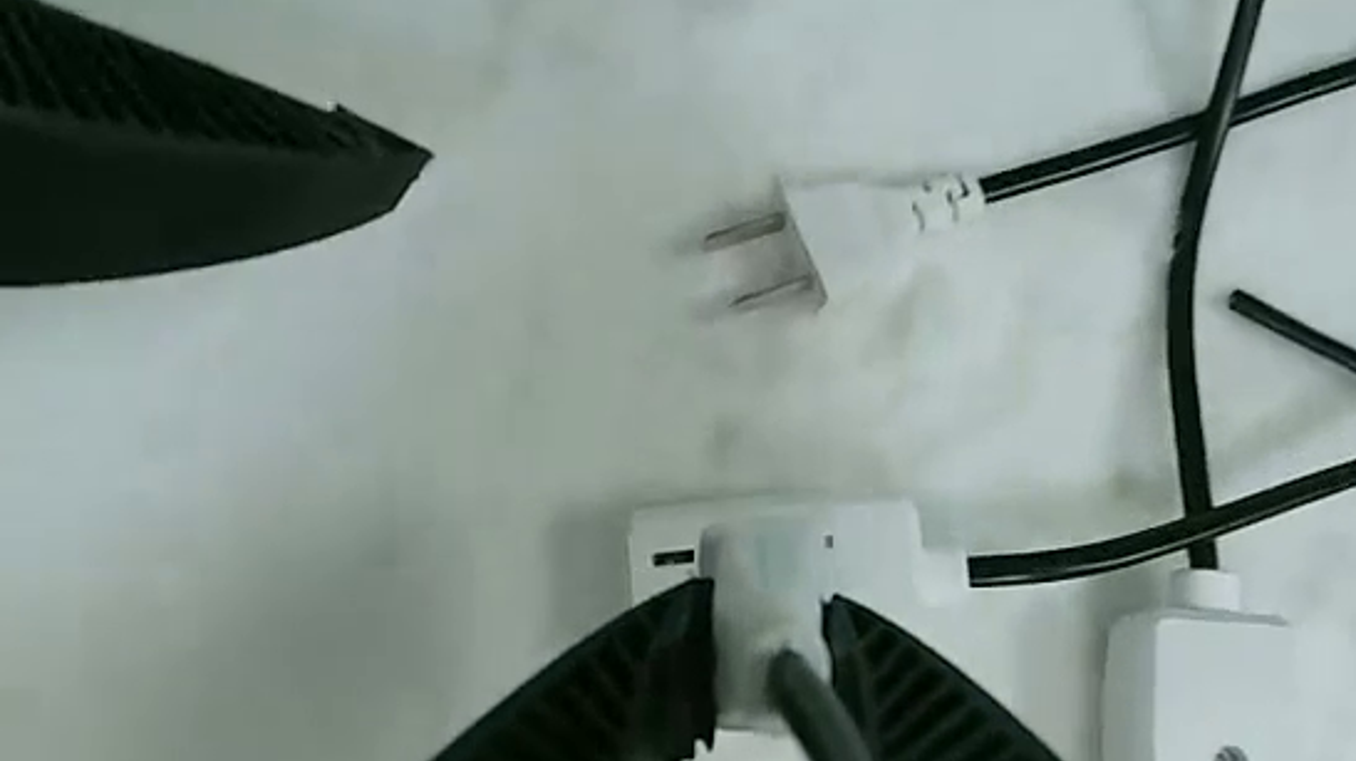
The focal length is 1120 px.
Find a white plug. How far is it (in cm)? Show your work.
Position in the image: (856, 229)
Edges: (841, 181), (848, 295)
Span in pixels = √((848 - 841)² + (295 - 181)²) = 114 px
True span ≈ 2.3 cm
Depth = focal length × true span / span in pixels = 1120 × 2.3 / 114 = 22.6 cm
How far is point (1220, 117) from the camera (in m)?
0.227
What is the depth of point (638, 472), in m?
0.207
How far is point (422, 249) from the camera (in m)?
0.214
